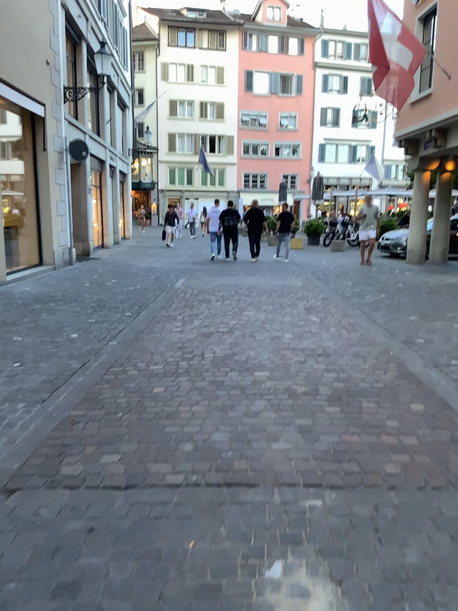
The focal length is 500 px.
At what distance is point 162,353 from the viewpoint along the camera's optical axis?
470 cm

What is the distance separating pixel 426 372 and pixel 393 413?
42.7 inches

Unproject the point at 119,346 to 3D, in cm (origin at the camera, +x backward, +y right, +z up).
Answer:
(-499, -107, -47)

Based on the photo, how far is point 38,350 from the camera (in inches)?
185

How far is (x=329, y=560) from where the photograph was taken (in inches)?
72.1

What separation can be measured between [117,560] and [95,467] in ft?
2.54

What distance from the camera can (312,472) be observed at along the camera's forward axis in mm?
2504

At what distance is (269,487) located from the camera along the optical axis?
7.77ft

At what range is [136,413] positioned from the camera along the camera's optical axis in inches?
130

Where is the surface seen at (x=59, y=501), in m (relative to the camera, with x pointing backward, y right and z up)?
(-2.26, -0.75, -0.91)

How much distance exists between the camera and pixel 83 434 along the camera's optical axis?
9.78 ft

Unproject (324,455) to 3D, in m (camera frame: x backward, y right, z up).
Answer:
(-2.68, 0.51, -0.83)

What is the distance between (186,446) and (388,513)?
1.12 meters

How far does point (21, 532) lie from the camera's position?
6.68 ft

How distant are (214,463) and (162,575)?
2.81 feet

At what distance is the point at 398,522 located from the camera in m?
2.08

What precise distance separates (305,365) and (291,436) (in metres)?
1.44
